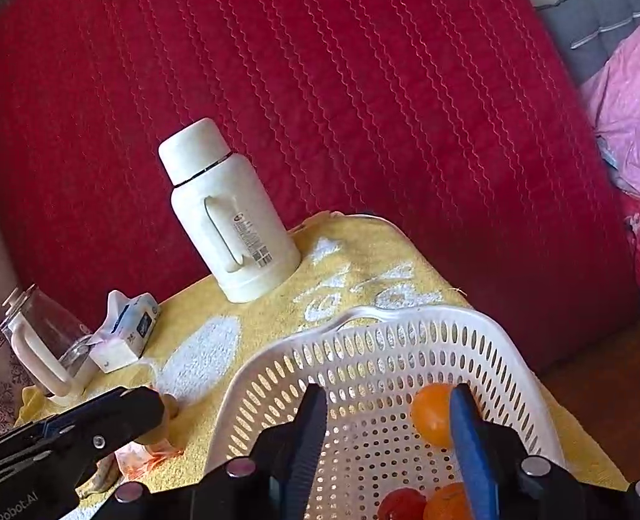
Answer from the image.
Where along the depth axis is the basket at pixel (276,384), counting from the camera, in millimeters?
Roughly 245 mm.
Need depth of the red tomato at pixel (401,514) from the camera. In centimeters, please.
16.1 cm, roughly.
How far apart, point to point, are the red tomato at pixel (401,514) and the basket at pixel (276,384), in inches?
About 4.6 in, straight-line.
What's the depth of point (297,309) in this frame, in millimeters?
Point (297,309) sits about 436 mm away.
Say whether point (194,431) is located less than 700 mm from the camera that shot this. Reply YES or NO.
YES
